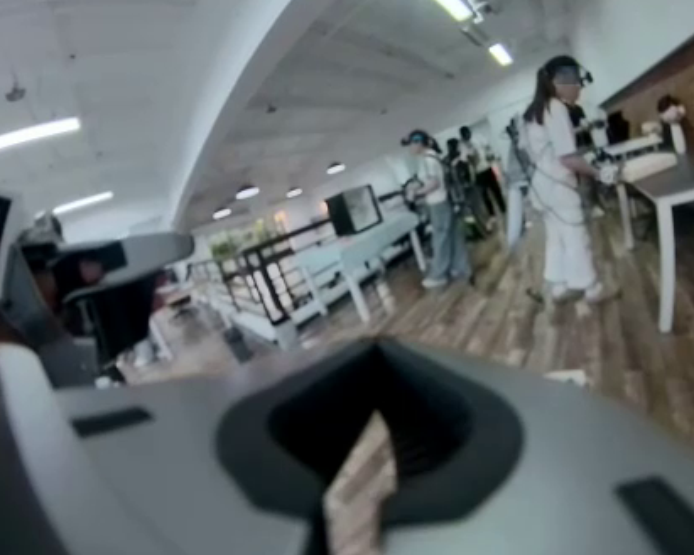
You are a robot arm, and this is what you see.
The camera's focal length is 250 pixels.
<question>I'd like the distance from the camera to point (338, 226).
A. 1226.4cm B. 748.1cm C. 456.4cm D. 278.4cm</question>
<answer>D. 278.4cm</answer>
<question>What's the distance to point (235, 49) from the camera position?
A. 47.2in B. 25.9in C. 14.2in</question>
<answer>A. 47.2in</answer>
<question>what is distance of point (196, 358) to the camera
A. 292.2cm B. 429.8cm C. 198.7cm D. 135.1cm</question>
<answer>A. 292.2cm</answer>
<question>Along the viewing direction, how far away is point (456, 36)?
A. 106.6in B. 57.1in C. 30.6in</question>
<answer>A. 106.6in</answer>
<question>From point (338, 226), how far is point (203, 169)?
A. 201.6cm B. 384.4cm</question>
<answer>A. 201.6cm</answer>
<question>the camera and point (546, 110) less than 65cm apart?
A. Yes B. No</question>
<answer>B. No</answer>
